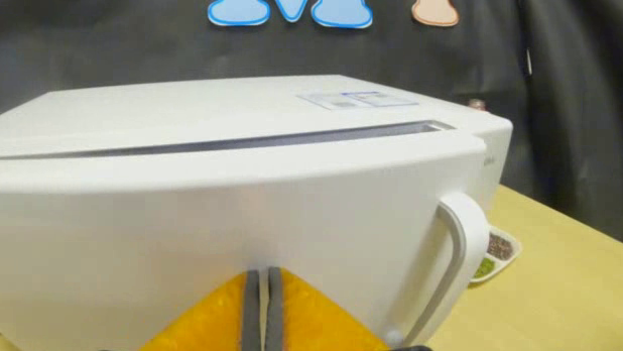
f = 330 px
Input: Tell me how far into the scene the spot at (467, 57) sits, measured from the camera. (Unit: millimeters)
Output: 775 mm
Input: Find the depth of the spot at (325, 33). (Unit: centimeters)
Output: 59.0 cm
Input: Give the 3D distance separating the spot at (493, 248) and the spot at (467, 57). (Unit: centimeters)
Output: 60.8 cm
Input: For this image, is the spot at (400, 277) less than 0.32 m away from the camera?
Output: Yes
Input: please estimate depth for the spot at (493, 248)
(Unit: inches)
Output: 17.8 in
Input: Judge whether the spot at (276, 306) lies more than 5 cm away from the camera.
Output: Yes
